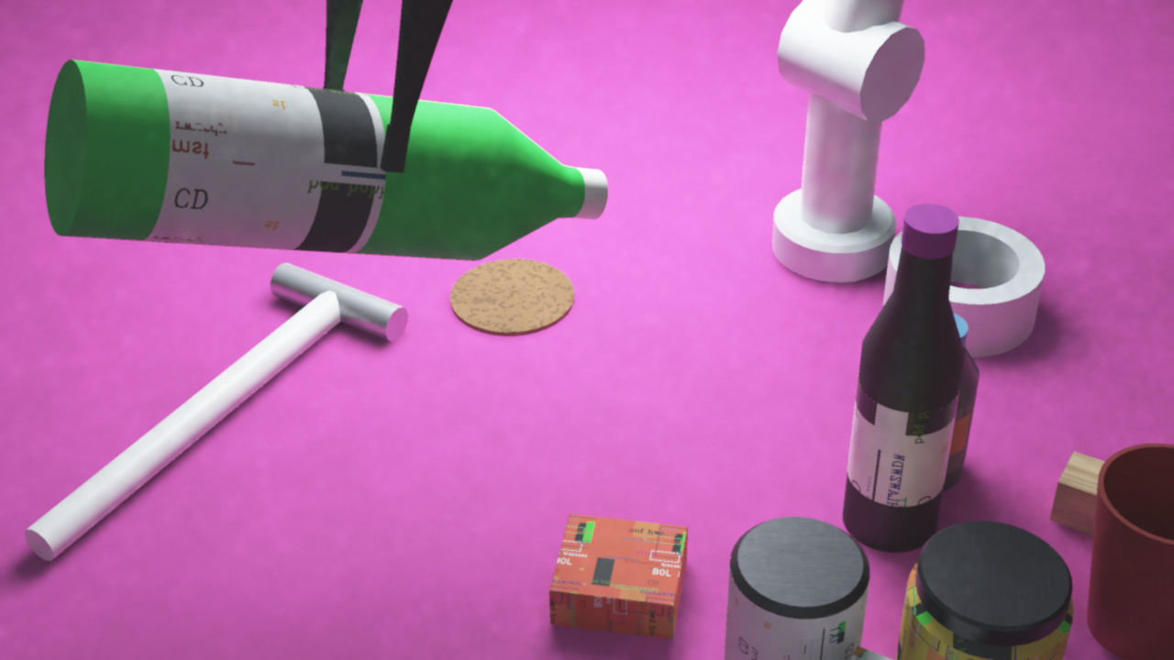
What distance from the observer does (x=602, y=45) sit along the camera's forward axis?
5.078 feet

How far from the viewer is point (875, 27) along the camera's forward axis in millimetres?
1123

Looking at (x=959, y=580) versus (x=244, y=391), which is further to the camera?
(x=244, y=391)

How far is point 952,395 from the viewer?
36.95 inches

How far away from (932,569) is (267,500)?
1.445ft

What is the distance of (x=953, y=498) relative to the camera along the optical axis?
3.422ft

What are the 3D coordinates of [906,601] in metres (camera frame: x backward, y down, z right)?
(-0.867, 0.147, 0.173)

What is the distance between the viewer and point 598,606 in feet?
3.095

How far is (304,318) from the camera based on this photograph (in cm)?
116.5

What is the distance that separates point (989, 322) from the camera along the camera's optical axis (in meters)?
1.140

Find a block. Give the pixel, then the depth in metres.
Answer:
(1077,493), 1.003 metres

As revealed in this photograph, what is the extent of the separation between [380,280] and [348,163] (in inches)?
16.38

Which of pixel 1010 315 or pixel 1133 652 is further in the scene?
pixel 1010 315

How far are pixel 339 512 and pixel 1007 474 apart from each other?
43.9cm

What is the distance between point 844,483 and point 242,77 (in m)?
0.749

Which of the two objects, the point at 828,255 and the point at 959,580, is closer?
the point at 959,580

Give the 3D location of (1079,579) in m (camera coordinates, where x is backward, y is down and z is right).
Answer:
(-0.985, 0.153, 0.302)

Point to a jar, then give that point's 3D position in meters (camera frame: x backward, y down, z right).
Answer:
(987, 597), at (-0.835, 0.139, 0.208)

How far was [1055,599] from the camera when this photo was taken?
32.80 inches
